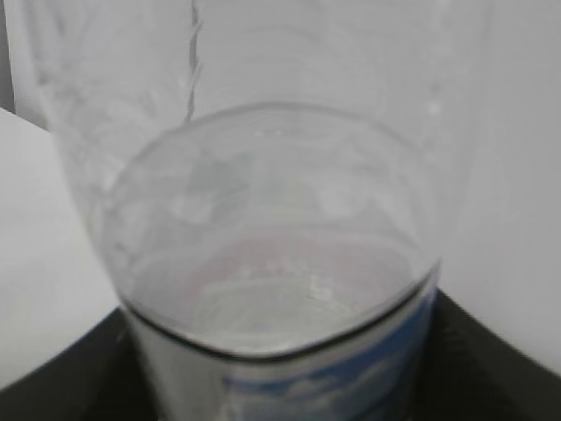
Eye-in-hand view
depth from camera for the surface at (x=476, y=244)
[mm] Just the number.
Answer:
308
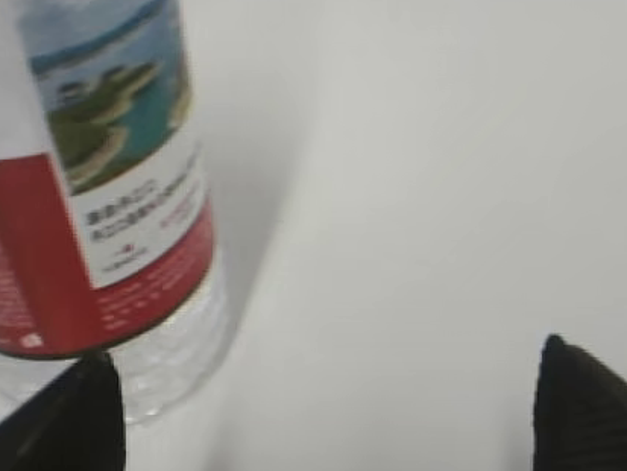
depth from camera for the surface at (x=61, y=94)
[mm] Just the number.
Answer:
126
